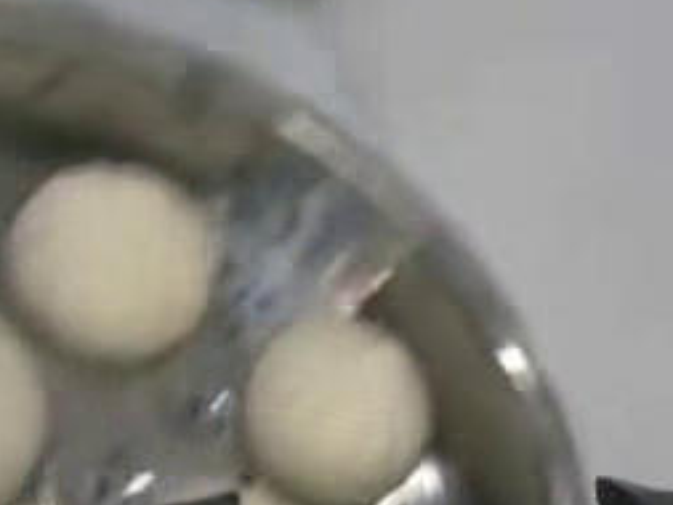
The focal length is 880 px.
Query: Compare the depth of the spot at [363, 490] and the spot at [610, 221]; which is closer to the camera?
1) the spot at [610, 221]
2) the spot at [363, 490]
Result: 2
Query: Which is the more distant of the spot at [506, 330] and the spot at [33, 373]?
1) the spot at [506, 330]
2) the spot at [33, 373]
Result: 1
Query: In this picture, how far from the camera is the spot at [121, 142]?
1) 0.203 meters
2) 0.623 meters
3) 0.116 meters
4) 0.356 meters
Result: 4
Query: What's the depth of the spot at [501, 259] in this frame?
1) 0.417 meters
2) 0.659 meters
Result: 2
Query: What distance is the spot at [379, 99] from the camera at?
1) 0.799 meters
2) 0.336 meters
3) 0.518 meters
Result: 1
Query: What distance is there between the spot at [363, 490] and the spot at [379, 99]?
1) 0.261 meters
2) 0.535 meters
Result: 2
